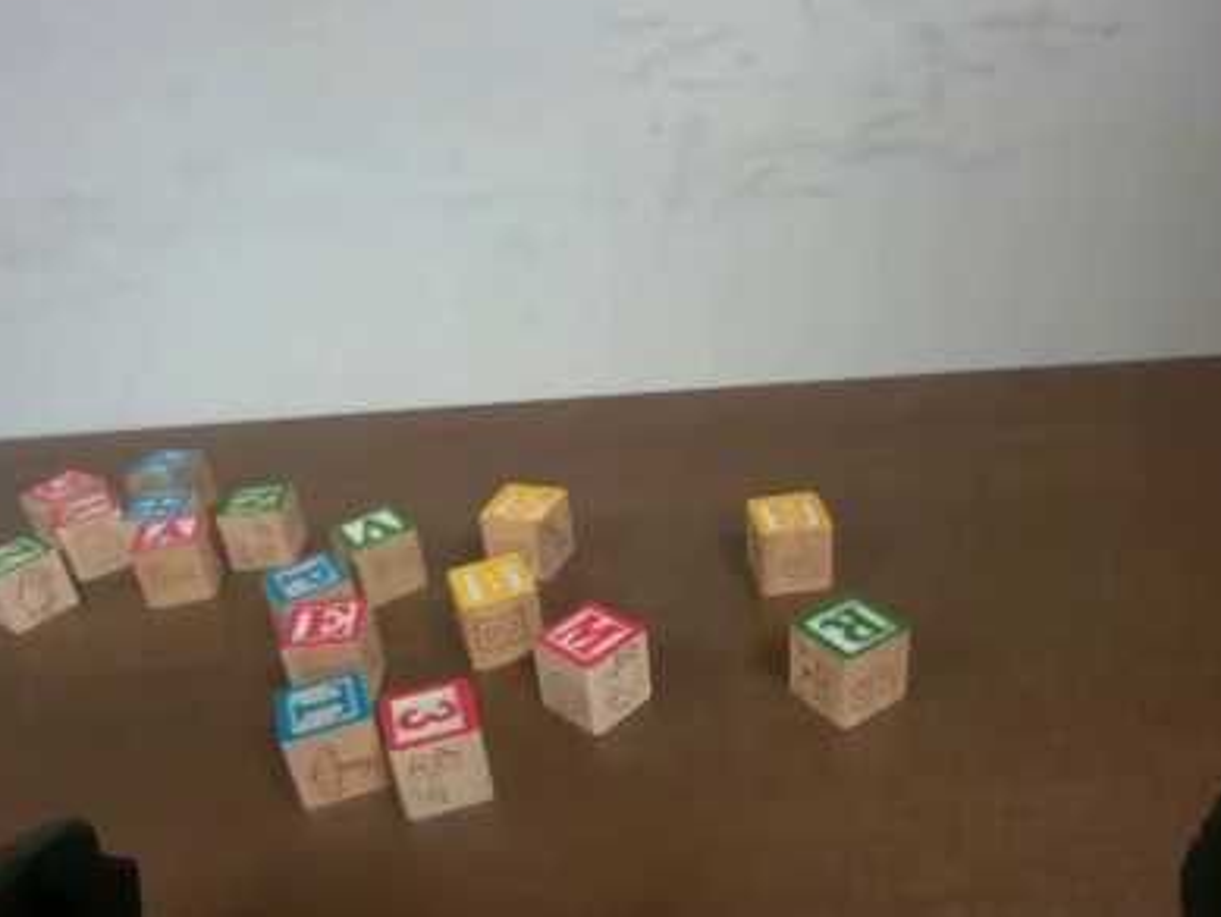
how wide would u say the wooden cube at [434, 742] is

About 3.0cm

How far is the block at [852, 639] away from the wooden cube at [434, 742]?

About 14.3cm

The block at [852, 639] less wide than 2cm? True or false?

False

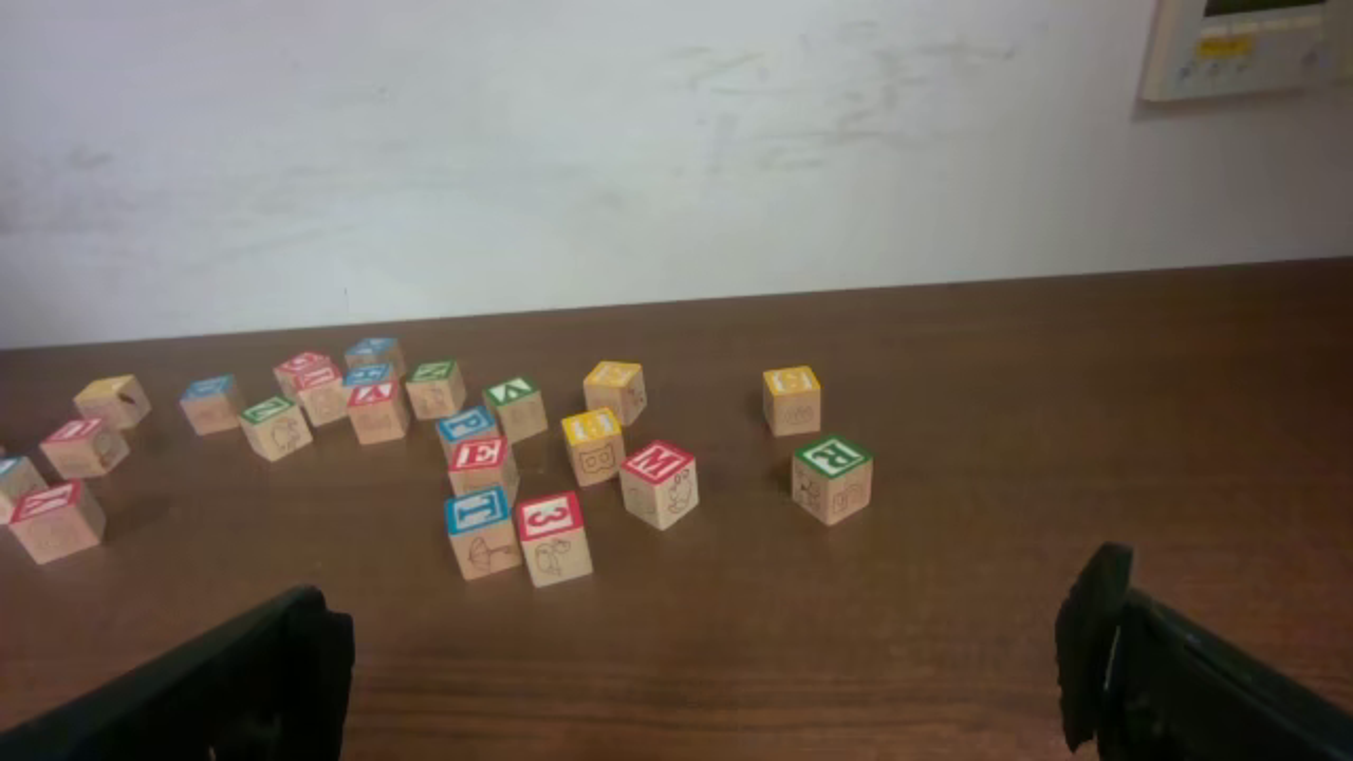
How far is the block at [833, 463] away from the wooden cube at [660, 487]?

About 8.9cm

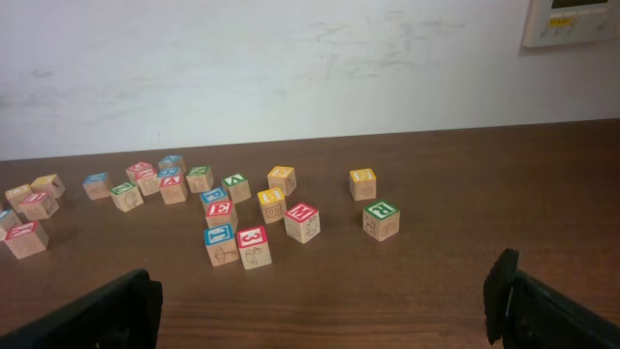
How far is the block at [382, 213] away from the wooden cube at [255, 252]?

About 14.4cm

